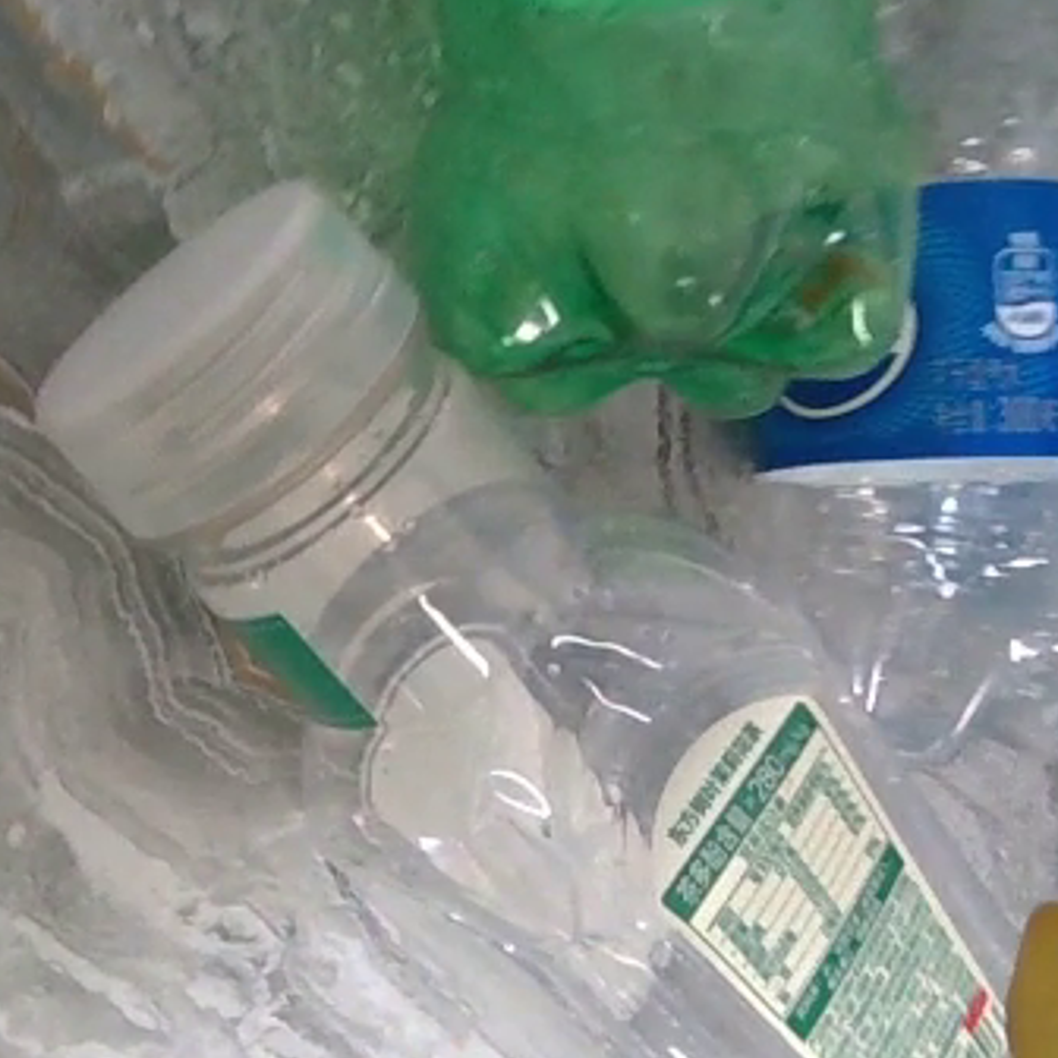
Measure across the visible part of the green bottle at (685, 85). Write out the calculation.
True size: about 5.3 cm
Endpoints: (442, 85), (886, 85)
Apparent size = 886 - 442 = 444 px
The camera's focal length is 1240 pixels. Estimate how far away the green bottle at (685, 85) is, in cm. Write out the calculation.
Distance from the camera = focal length * true size / apparent size = 1240 * 5.3 / 444 = 14.8 cm
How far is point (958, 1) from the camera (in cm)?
19.3
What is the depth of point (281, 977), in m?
0.173
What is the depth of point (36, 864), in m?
0.152
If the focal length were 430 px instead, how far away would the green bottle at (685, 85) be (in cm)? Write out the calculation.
Distance from the camera = focal length * true size / apparent size = 430 * 5.3 / 444 = 5.1 cm
